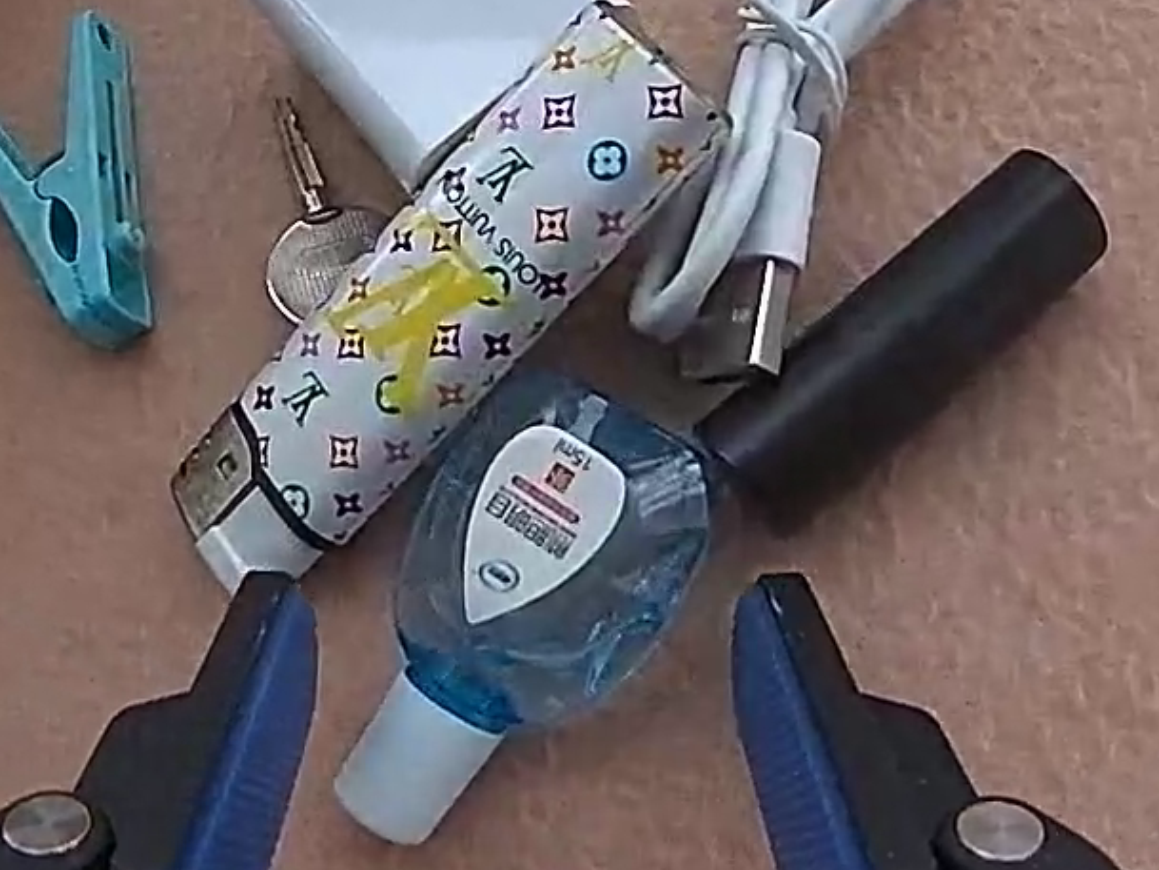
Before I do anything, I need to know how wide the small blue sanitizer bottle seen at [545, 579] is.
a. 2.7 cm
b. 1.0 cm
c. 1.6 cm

a

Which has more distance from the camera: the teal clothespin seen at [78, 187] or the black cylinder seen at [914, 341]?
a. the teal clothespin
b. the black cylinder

a

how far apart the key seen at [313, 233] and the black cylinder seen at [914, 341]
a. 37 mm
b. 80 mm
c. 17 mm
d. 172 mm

b

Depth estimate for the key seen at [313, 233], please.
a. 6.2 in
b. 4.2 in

a

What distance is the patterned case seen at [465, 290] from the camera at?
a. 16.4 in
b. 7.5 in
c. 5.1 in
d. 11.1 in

c

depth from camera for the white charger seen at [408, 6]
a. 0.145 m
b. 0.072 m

a

